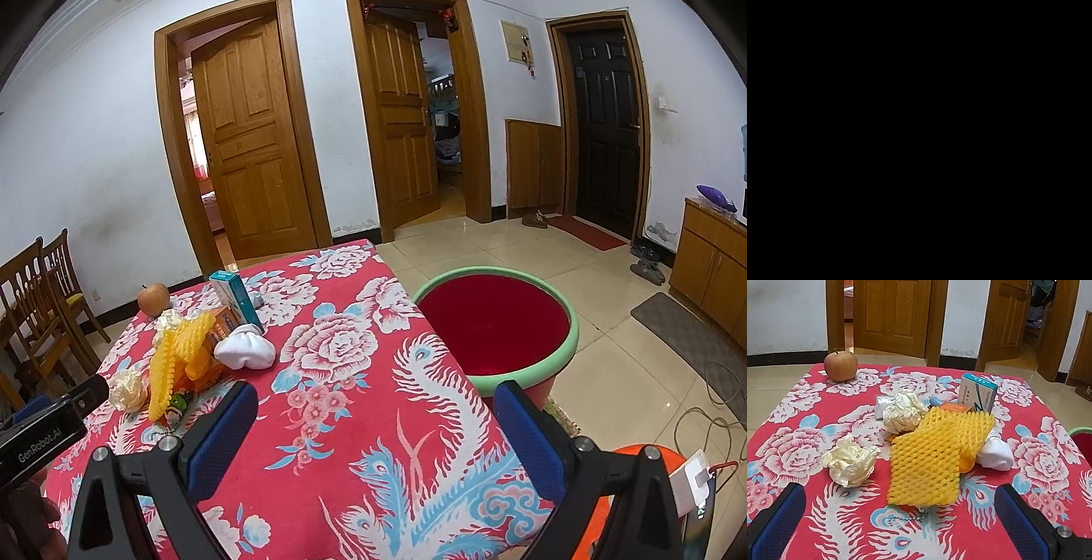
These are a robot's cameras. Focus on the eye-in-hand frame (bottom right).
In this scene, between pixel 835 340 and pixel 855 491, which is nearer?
pixel 855 491

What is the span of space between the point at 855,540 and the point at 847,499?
0.05 metres

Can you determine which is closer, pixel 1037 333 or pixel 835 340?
pixel 835 340

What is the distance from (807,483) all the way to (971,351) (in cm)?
191.9

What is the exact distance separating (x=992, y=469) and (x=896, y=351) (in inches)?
80.55

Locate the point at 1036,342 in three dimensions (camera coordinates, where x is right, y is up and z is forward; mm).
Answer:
(1918, 1232, 3130)

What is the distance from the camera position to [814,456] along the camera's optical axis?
10.44 inches

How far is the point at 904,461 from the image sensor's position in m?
0.23

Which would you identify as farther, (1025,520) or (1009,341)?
(1009,341)

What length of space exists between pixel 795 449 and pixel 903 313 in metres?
1.96

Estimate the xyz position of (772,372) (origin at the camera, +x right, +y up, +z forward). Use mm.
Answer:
(-1313, 432, 1671)

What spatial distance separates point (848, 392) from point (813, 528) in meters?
0.28

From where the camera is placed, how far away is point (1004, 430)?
36.0 centimetres

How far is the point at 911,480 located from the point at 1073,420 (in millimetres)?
1849

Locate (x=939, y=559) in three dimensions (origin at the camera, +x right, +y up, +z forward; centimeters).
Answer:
(2.0, -12.8, 17.9)

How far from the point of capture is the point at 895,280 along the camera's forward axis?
1.76 m

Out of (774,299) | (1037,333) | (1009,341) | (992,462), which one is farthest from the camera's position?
(1037,333)

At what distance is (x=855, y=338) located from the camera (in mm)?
2188

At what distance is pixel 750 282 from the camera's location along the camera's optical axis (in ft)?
4.16

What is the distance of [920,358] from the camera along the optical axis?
210.7 centimetres

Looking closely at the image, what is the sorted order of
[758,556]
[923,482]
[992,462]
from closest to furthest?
1. [758,556]
2. [923,482]
3. [992,462]

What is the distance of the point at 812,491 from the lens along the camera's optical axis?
0.22 metres

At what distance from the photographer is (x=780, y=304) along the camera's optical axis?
146.7 cm
